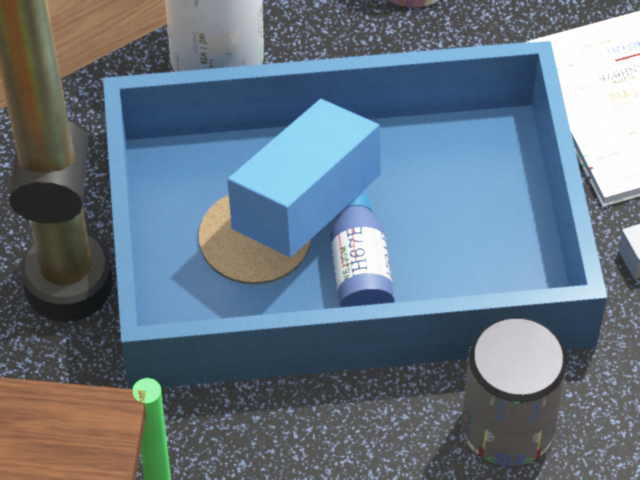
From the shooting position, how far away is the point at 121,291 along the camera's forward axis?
170.8cm

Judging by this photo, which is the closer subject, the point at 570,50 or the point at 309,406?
the point at 309,406

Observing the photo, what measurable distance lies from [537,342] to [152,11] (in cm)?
160.1

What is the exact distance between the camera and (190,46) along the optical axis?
73.30 inches

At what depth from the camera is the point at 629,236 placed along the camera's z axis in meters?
1.792

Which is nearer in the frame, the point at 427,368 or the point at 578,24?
the point at 427,368

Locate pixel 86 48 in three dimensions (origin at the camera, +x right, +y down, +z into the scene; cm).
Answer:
(-33.2, -27.2, 309.9)

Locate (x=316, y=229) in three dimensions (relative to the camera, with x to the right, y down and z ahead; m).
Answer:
(-0.003, -0.008, 1.764)

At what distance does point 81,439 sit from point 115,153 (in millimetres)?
349

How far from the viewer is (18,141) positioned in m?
1.609

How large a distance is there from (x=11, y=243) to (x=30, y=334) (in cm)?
9.2

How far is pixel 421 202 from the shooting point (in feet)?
6.053

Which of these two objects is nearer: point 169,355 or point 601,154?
point 169,355

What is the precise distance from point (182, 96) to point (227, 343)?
0.812 feet

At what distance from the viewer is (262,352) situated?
1719 mm

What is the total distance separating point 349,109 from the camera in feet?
6.165

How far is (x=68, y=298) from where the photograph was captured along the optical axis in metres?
1.753
